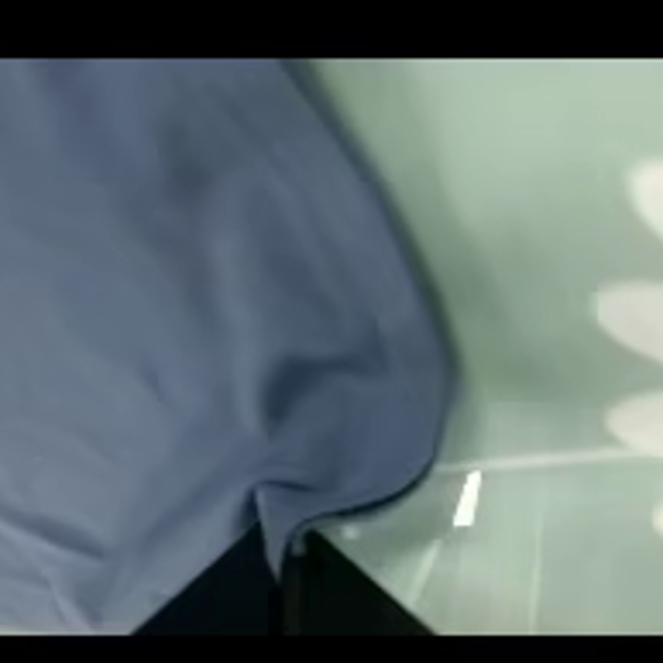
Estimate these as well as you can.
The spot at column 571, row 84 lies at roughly 12.9 cm from the camera.
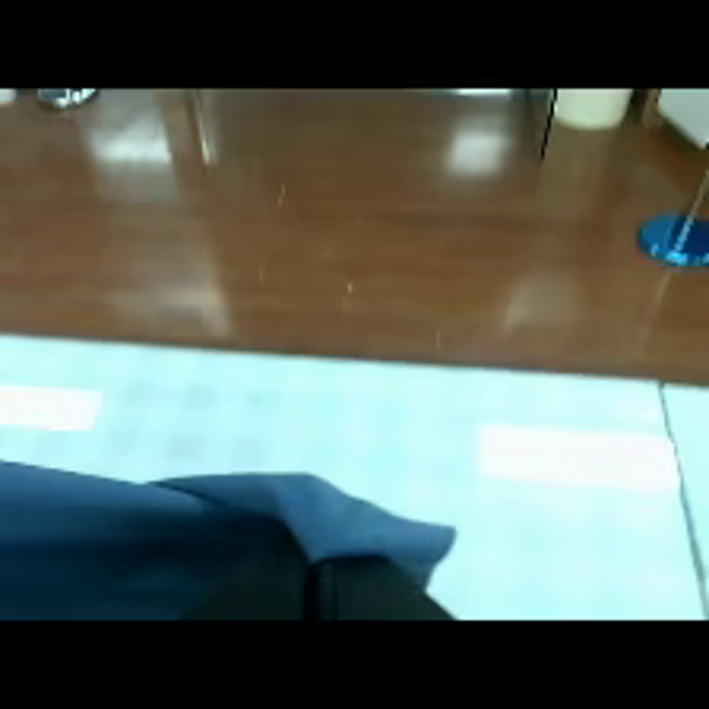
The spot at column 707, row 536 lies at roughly 69.2 cm from the camera.
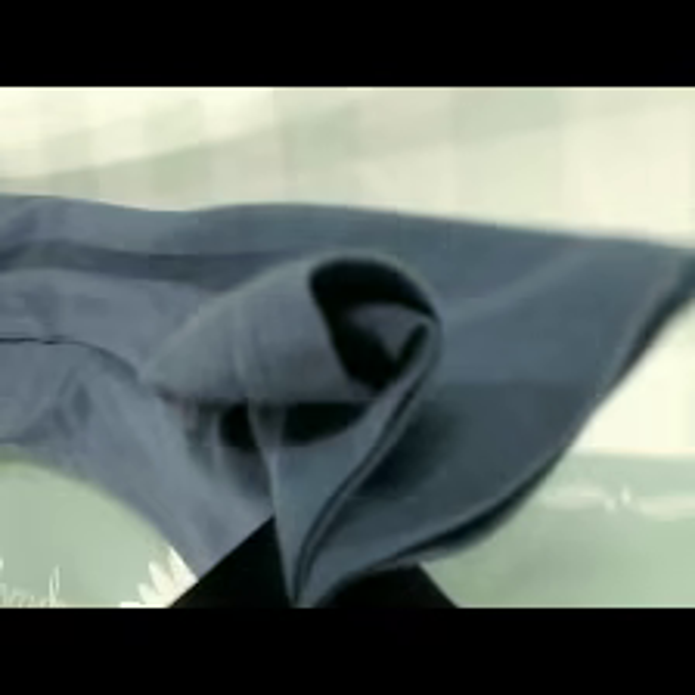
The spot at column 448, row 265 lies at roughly 26.1 cm from the camera.
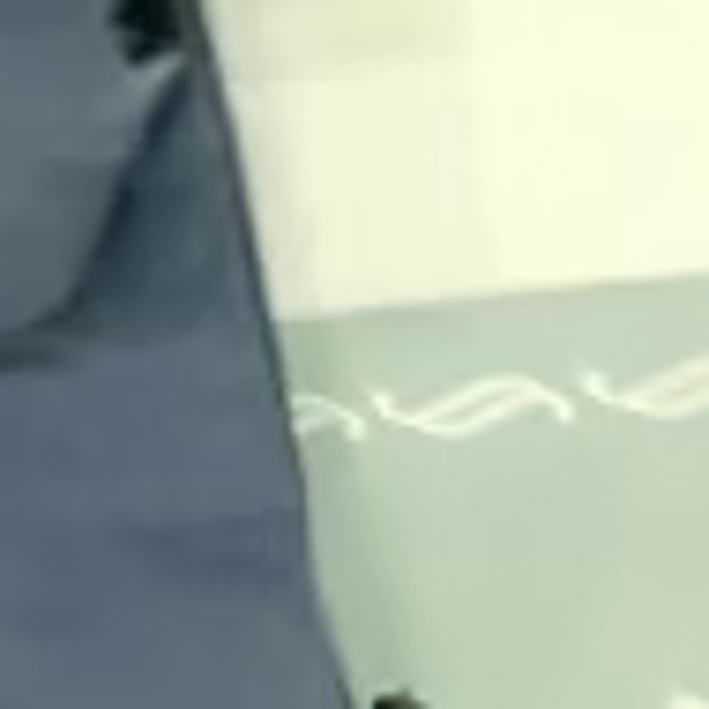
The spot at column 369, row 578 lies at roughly 31.3 cm from the camera.
